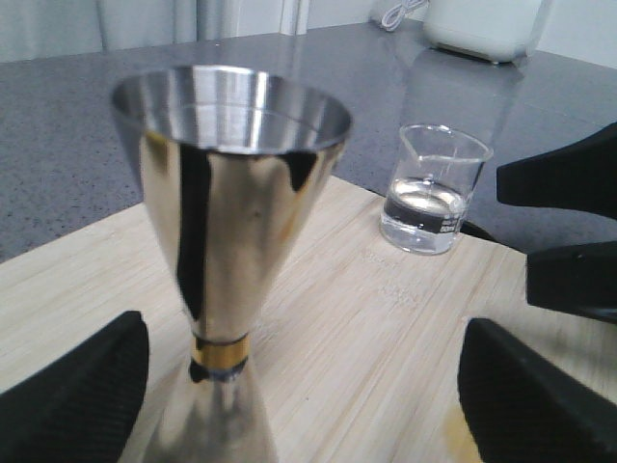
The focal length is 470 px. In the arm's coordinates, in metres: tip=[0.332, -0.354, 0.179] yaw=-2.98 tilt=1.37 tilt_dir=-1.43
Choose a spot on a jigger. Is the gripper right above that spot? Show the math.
Jigger: pixel (228, 242)
Where the gripper would land: (307, 347)
Offset right in the image ≈ -0.019 m
Offset up in the image ≈ -0.011 m (measured parallel to the ground, though from here the point appears above the landing spot)
Image right, in the arm's axes = (cos(yaw), sin(yaw)) = (cos(-2.98), sin(-2.98)) = (-0.987, -0.161)
Image up, in the arm's axes = (-sin(yaw), cos(yaw)) = (0.161, -0.987)
Move = offset right × image right + offset up × image up = -0.019 × (-0.987, -0.161) + (-0.011) × (0.161, -0.987) = (0.017, 0.014) m
New position = tip + move = (0.332, -0.354) + (0.017, 0.014) = (0.349, -0.340) m
Distance to move = √(0.017² + 0.014²) = 0.022 m
Lined up (within 0.02 m)? 0.022 ≥ 0.02, so no
